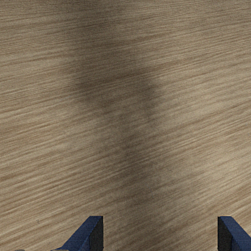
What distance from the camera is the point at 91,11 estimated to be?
530 mm

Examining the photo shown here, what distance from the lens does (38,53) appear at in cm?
43.0

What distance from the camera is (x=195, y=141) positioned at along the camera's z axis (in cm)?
30.7

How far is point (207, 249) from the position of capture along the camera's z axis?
0.22 m

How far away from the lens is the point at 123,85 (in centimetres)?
37.9

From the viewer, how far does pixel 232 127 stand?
0.32 meters

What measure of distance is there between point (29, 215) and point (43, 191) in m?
0.03

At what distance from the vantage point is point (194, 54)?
0.43m

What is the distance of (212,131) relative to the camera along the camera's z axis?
317 mm

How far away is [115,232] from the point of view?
0.776 ft

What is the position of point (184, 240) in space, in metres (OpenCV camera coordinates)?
(0.058, 0.114, 0.228)

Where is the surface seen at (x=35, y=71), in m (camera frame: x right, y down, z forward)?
(-0.137, -0.083, 0.399)

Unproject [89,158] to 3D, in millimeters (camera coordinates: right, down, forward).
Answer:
(-42, 39, 294)
